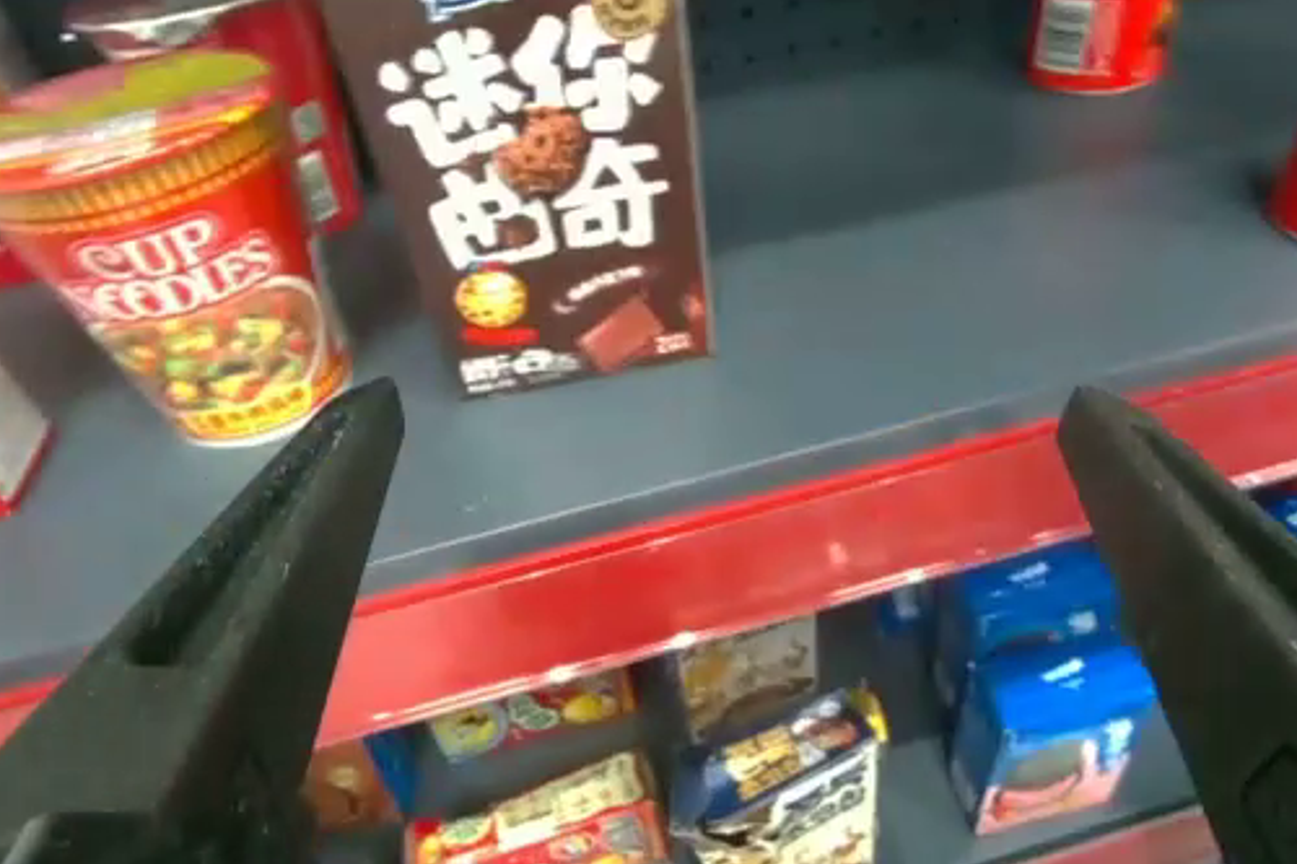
<question>Jaw opening for the cup noodle at 159,242?</question>
<answer>about 8.2 centimeters</answer>
<question>Compute the depth of the brown cookie box at 543,180 in camera coordinates.</question>
<answer>about 23.5 centimeters</answer>
